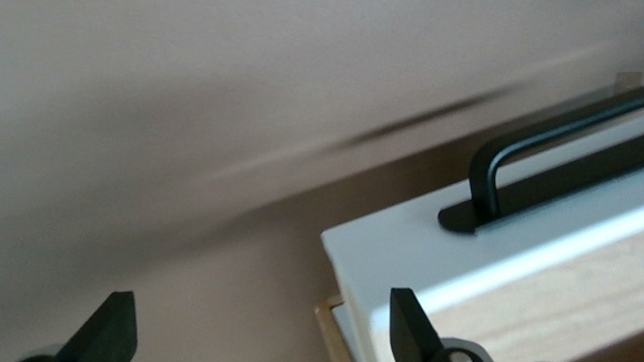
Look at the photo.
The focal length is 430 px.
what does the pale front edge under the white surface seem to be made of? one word wood
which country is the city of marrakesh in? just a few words it's in morocco
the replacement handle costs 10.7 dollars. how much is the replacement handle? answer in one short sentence the replacement handle costs 10.7 dollars.
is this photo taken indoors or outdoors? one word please indoors
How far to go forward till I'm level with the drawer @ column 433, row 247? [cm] 4.8 cm.
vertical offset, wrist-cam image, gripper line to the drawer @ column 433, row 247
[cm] 0.3 cm up.
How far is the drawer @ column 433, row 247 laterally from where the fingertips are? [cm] 8.0 cm right.
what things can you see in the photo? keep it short a white panel with a black handle, a plain wall, black gripper fingers
